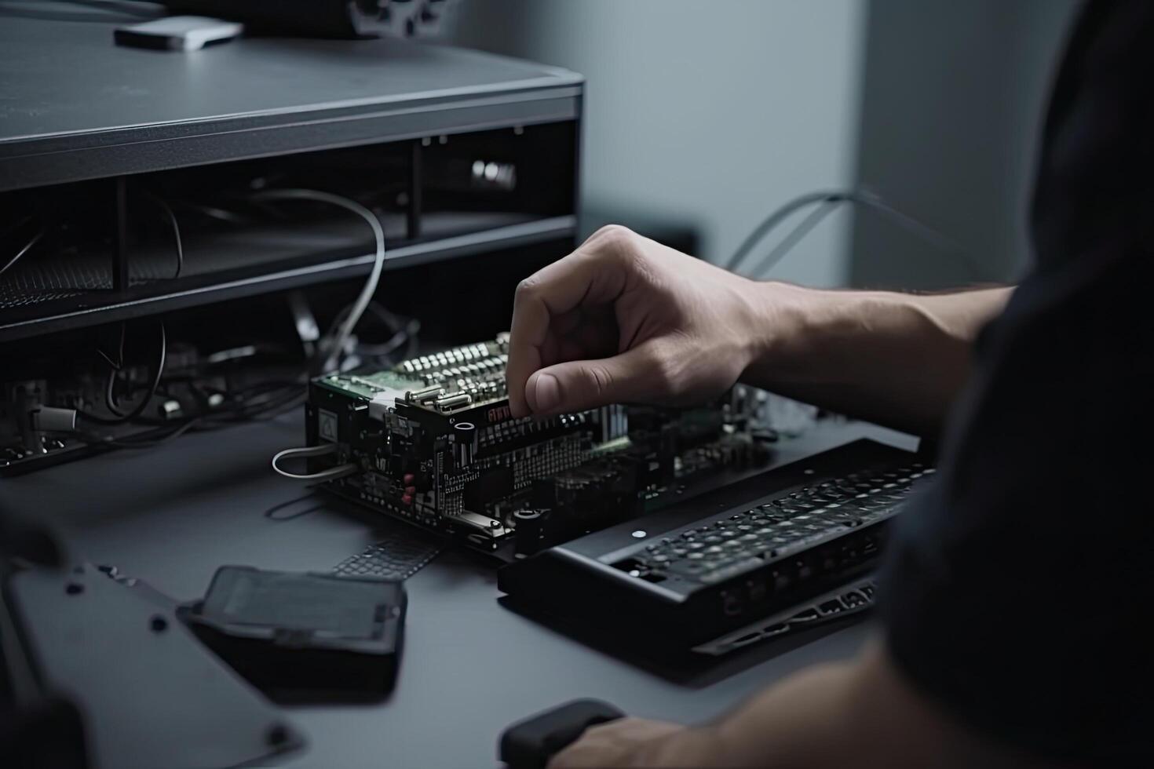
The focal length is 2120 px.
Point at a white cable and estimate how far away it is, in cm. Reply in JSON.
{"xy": [373, 275], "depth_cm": 131.3}
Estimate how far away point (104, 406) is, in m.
1.26
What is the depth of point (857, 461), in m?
1.18
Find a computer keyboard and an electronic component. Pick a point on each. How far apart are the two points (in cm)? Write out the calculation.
Computer keyboard: at (729, 555), depth ≈ 104.7 cm
Electronic component: at (510, 459), depth ≈ 114.5 cm
Offset in the image plane ≈ 11.9 cm
Depth offset = 114.5 − 104.7 = 9.8 cm
Straight-line distance = √(offset in the image plane² + depth offset²) = √(11.9² + 9.8²) = 15.4 cm
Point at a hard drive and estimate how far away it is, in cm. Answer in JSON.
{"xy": [304, 631], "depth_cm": 98.7}
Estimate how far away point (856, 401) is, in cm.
125.4
